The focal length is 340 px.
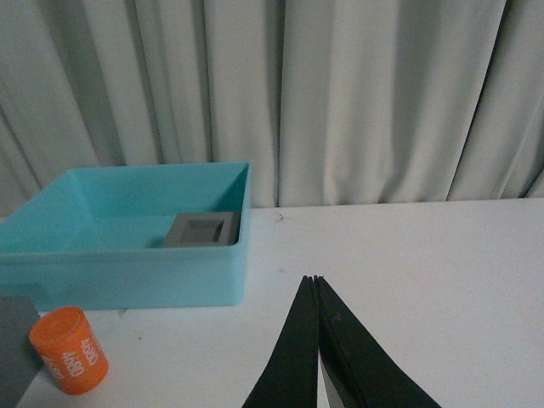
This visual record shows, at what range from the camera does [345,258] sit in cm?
50.7

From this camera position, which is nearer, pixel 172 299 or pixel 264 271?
pixel 172 299

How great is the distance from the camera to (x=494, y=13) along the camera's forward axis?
439 millimetres

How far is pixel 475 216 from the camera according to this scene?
591 millimetres

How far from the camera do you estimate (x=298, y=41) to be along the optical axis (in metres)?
0.46

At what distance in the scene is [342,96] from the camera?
0.52 meters

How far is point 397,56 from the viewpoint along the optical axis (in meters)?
0.50

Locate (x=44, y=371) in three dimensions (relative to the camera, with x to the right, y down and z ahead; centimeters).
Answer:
(-24.6, 17.7, 36.1)

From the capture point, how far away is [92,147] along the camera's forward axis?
0.57 metres

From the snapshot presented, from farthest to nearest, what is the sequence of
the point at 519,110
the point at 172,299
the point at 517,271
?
the point at 519,110 → the point at 517,271 → the point at 172,299

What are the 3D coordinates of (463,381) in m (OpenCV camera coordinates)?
(0.195, 0.177, 0.342)

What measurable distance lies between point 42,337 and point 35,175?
16.11 inches

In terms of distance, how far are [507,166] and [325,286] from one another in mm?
638

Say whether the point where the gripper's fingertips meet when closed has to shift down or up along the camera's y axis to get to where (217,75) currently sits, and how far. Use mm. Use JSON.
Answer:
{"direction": "up", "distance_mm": 215}

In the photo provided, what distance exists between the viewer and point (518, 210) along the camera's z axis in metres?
0.60

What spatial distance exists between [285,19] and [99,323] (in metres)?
0.47

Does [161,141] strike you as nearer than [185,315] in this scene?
No

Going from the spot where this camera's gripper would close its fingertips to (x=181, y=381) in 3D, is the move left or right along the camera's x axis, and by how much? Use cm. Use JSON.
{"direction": "left", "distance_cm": 10.3}

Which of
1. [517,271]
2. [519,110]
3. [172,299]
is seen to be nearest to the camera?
[172,299]

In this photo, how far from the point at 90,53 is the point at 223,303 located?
410 mm

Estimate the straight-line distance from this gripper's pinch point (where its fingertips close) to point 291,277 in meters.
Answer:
0.38

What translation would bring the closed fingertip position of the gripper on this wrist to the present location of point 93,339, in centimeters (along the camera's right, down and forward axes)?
(-18.4, 10.7, 23.0)

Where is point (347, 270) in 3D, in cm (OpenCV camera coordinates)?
(10.7, 9.0, 48.6)

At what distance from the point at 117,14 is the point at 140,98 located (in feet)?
0.37

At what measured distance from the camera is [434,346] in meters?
0.38

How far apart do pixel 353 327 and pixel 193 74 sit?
0.49m

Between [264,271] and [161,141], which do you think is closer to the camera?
[264,271]
